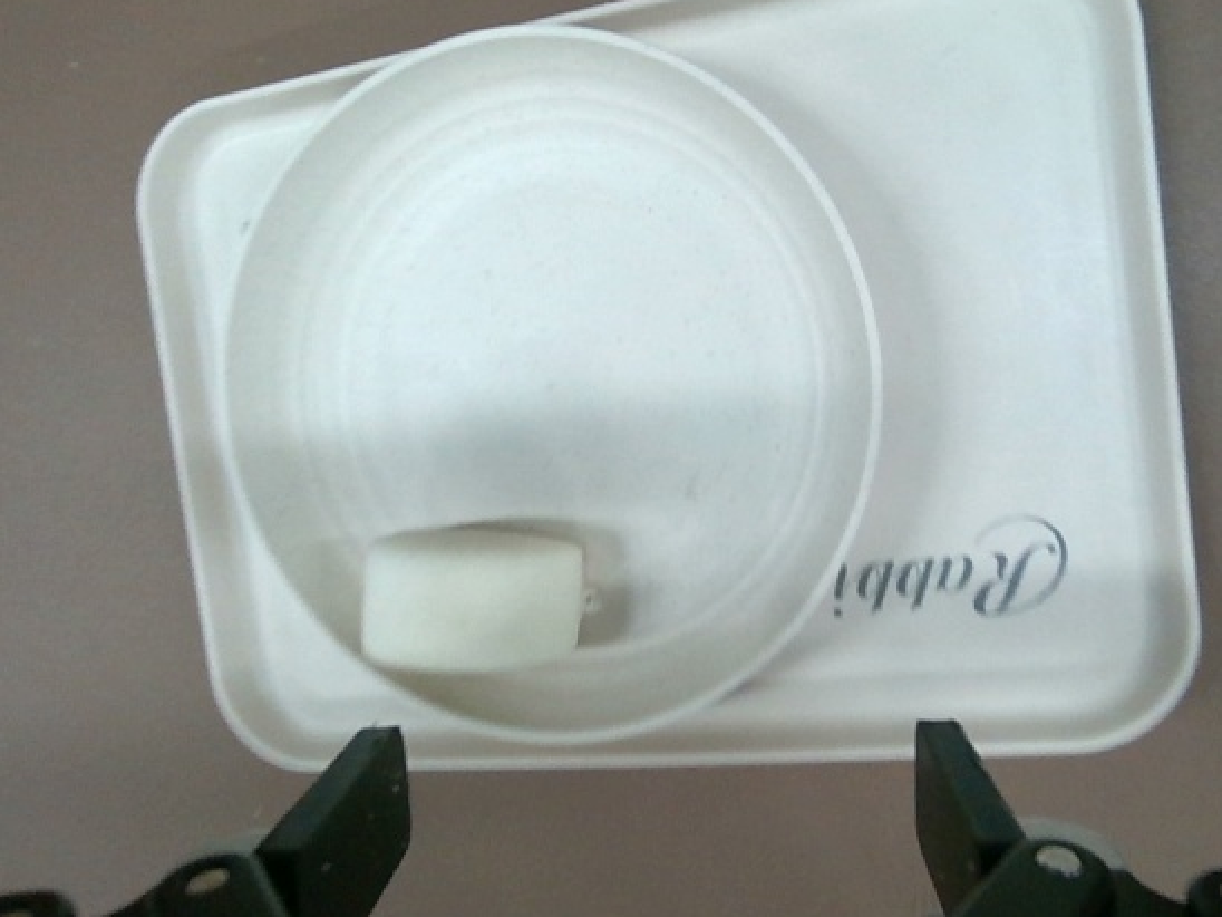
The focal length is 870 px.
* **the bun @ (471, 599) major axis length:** 6.6 centimetres
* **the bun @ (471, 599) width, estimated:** 4.4 centimetres
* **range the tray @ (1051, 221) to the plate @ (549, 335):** 14.7 centimetres
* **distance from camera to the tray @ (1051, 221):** 23.1 centimetres
